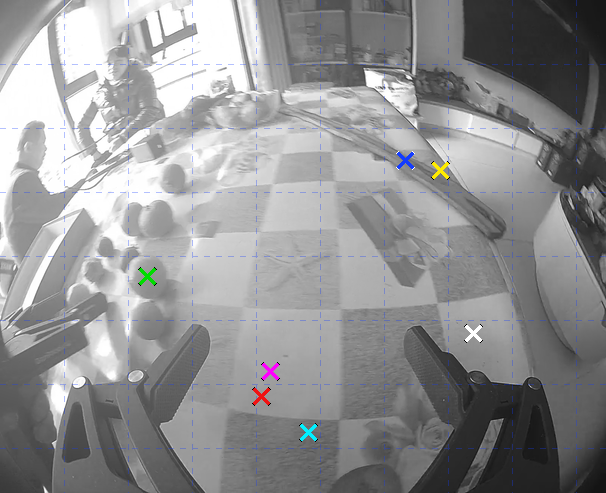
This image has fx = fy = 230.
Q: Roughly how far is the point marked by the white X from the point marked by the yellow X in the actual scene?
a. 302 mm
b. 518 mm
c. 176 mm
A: c.
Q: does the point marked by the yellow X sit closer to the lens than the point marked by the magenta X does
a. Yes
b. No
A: b.
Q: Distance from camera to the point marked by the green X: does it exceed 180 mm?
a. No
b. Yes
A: a.
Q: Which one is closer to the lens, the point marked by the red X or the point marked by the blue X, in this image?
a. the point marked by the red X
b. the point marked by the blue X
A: a.
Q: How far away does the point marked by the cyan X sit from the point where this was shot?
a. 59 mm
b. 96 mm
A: b.
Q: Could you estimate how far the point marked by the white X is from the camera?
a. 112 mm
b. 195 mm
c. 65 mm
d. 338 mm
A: a.
